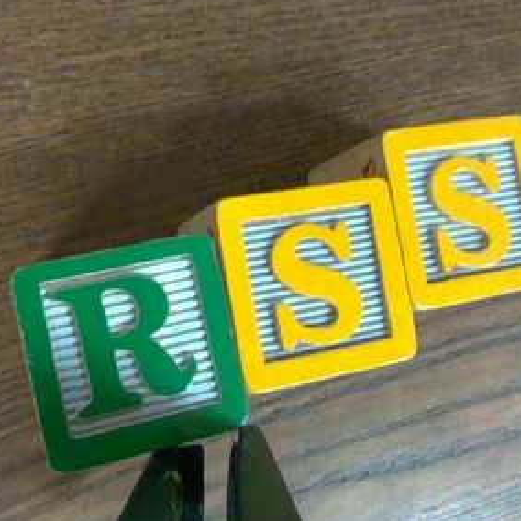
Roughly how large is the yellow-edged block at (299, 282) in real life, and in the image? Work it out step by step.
Actual size ≈ 3.0 cm
Edges: (279, 190), (321, 378)
Apparent size = sqrt((321 - 279)^2 + (378 - 190)^2) = 193 px
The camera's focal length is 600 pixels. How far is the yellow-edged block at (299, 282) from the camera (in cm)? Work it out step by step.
Depth = focal length * actual size / apparent size = 600 * 3.0 / 193 = 9.3 cm
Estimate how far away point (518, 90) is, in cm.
14.3
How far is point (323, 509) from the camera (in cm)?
12.3
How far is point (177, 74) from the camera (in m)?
0.125
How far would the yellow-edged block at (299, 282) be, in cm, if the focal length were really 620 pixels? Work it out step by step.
Depth = focal length * actual size / apparent size = 620 * 3.0 / 193 = 9.6 cm
